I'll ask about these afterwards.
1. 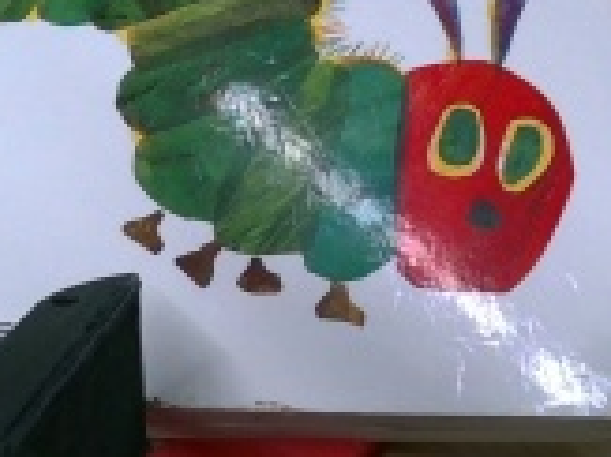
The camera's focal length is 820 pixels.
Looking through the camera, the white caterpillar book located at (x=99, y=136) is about 111 mm away.
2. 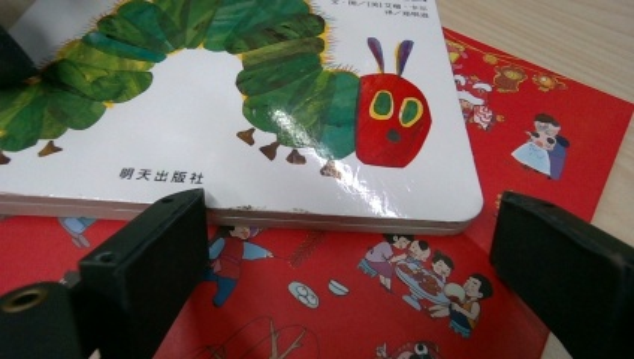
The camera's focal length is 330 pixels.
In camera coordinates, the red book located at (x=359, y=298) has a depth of 91 mm.
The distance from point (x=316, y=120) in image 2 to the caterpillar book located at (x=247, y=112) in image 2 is 21 mm.
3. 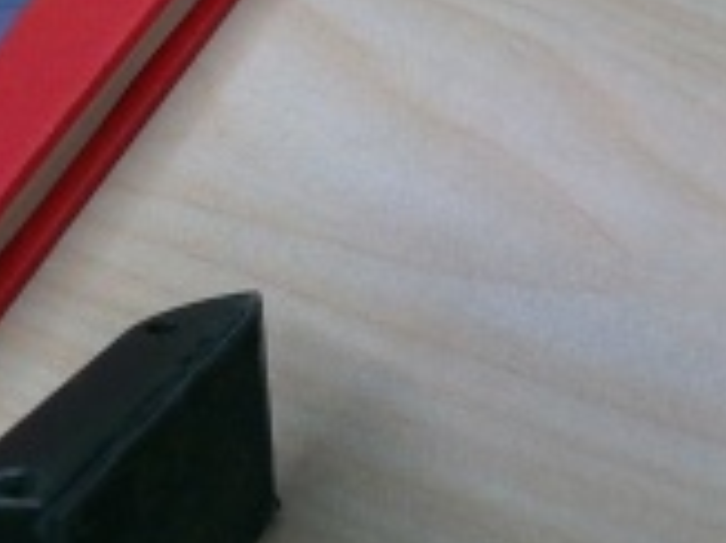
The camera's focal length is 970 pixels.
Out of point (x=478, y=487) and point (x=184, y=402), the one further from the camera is point (x=478, y=487).
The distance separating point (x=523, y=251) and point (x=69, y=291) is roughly 53 mm.
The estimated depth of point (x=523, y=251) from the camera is 114 mm.
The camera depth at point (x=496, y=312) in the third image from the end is 94 mm.
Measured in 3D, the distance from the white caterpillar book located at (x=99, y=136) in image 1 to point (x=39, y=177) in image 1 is 10 mm.
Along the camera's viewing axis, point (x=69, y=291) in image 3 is 122 mm out.
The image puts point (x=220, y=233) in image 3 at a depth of 123 mm.
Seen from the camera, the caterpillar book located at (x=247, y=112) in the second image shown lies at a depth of 101 mm.
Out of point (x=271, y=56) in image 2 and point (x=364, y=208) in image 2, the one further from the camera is point (x=271, y=56) in image 2.
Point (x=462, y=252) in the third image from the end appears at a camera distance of 98 mm.
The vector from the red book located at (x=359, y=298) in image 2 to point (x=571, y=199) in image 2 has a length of 80 mm.
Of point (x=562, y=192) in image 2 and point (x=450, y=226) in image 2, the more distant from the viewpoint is point (x=562, y=192) in image 2.
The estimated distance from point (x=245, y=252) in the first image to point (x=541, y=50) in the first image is 57 mm.
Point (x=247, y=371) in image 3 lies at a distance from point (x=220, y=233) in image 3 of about 40 mm.
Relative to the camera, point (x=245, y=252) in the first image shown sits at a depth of 98 mm.
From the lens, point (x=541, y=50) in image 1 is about 122 mm away.
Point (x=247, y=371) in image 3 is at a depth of 85 mm.
